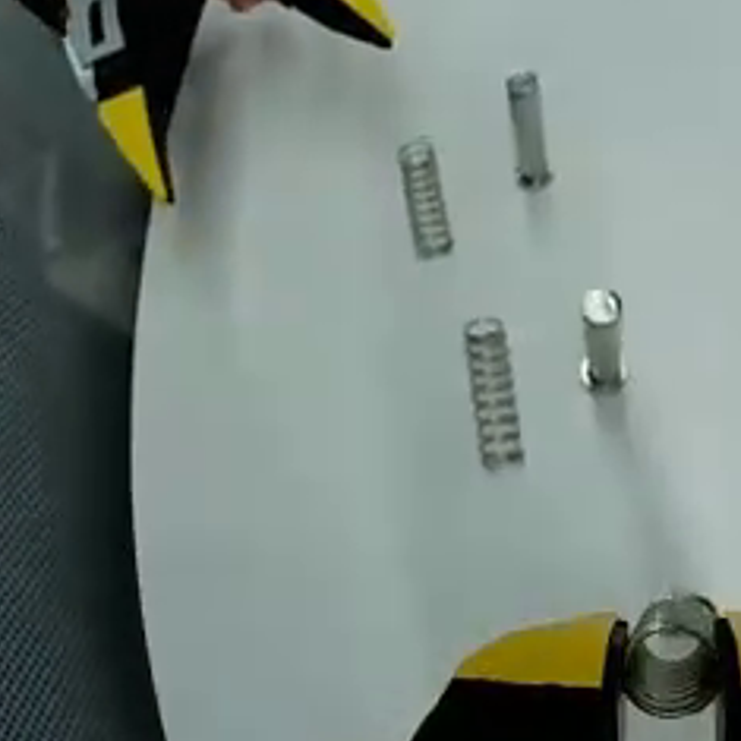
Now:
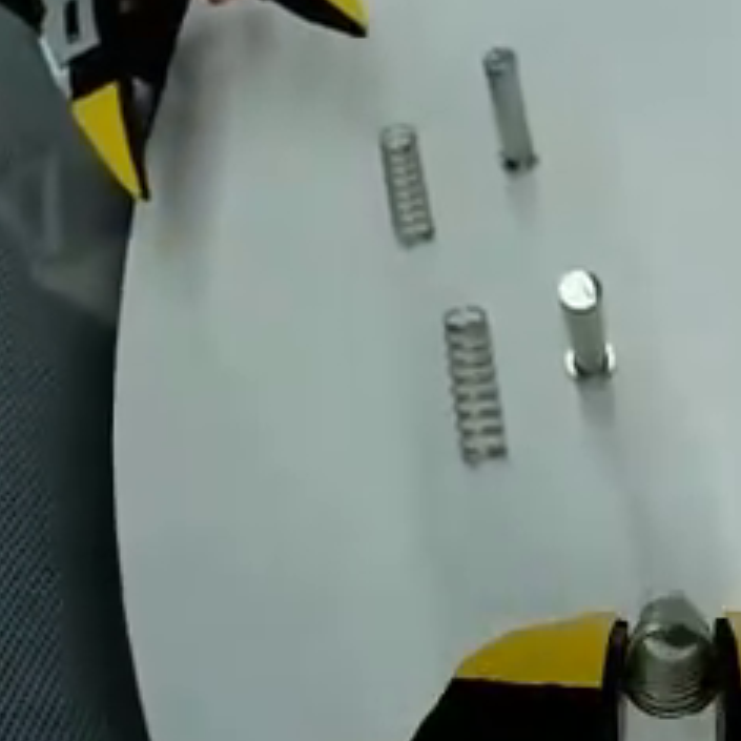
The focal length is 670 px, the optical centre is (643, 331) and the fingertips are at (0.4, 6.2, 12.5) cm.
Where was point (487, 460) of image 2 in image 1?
[504, 464]
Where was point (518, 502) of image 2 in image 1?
[533, 506]
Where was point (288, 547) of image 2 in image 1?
[306, 548]
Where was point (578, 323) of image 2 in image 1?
[596, 335]
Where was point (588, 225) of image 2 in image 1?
[600, 240]
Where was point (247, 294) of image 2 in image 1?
[267, 300]
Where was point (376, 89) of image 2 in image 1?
[399, 102]
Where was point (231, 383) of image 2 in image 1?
[252, 386]
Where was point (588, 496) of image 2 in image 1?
[600, 501]
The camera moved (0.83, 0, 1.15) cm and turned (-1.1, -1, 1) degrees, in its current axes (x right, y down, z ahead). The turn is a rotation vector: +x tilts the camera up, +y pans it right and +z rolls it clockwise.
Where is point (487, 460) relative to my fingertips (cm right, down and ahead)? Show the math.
Match in image 1: (504, 464)
Lens distortion: small
Corrected for the turn = (504, 464) rotated by (1.1, 1, -1) degrees = (519, 453)
Disparity in x = 519 − 487 = 32 px
Pixels from centre = 519 − 643 = -124 px
Depth = (focal length × move right − pixels from centre × move ahead) / disparity = (670 × 0.83 − (-124) × 1.15) / 32 = (556.1 − (-142.6)) / 32 = 698.7 / 32 = 21.8 cm
Right of the camera ≈ -5.3 cm
Down from the camera ≈ 4.4 cm
Offset = (right, down, depth) − fingertips = (-5.3, 4.4, 21.8) − (0.4, 6.2, 12.5) = (-5.7, -1.8, 9.3) cm
Is that point where the fingertips would close? no
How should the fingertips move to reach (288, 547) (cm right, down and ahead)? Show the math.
Match in image 1: (306, 548)
Lens distortion: too large to triangulate
Depth ≈ 20.0 cm
Right of the camera ≈ -12.3 cm
Down from the camera ≈ 7.5 cm
Offset = (right, down, depth) − fingertips = (-12.3, 7.5, 20.0) − (0.4, 6.2, 12.5) = (-12.7, 1.3, 7.5) cm
Is that point where the fingertips would close? no
